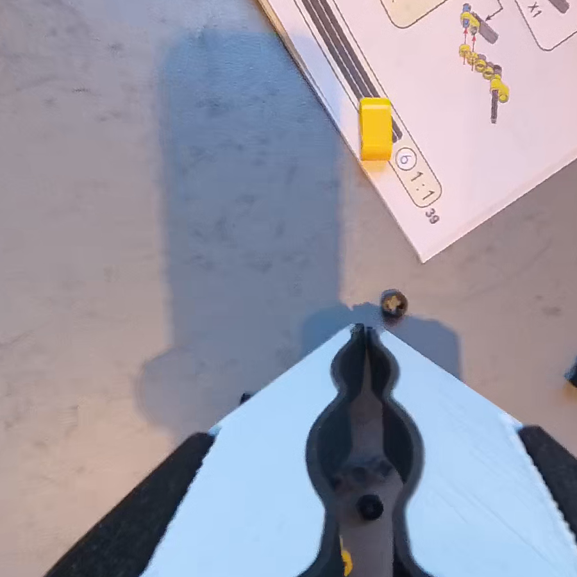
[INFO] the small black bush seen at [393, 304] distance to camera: 151 mm
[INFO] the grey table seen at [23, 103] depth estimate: 158 mm
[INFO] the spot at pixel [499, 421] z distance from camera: 90 mm
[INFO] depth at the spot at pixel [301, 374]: 112 mm
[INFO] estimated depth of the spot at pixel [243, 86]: 156 mm
